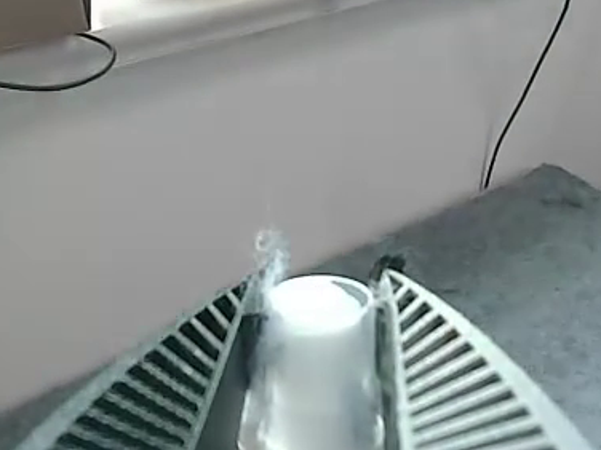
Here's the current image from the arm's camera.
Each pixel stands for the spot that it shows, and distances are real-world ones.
Between pixel 222,241 and pixel 77,438, the distance is 20.2 in.
The range from the camera to pixel 77,438 is 3.7 in.
Relative to the camera, pixel 253,297 sits at a depth of 5.1 in.
Seen from the camera, pixel 143,55 lies at a depth of 18.9 in.
Taking depth into account, pixel 425,221 and pixel 143,55 are 15.5 in apart.
Pixel 512,195 appears at a camera distance of 32.3 in.
Pixel 435,147 lies at roughly 28.6 in from the camera.
